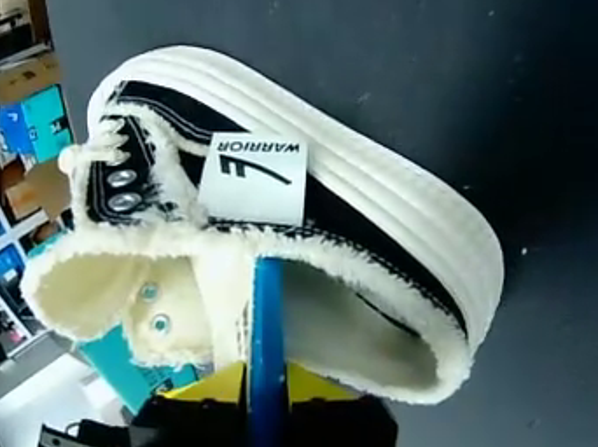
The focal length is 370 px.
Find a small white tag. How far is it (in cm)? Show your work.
Pixel: (256, 170)
Edges: (203, 172), (304, 182)
Size in the image = sqrt((304 - 203)**2 + (182 - 172)**2) = 101 px
True size ~ 3.4 cm
Depth = focal length * true size / size in the image = 370 * 3.4 / 101 = 12.5 cm
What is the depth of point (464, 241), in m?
0.100
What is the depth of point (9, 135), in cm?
136.9
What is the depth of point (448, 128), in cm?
11.1
